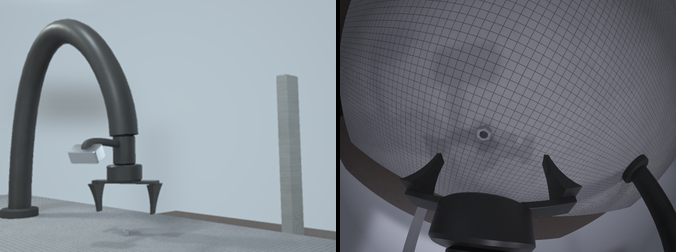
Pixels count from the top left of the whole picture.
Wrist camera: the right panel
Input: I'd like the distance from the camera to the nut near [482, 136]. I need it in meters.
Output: 0.159 m
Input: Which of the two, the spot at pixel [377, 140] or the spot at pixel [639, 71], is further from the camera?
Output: the spot at pixel [377, 140]
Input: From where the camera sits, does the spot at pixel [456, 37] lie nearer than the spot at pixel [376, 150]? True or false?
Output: true
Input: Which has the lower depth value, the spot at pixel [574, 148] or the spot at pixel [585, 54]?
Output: the spot at pixel [585, 54]
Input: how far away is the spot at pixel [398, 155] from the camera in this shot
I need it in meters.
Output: 0.184 m
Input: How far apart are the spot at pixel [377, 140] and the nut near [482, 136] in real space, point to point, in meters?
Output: 0.227 m
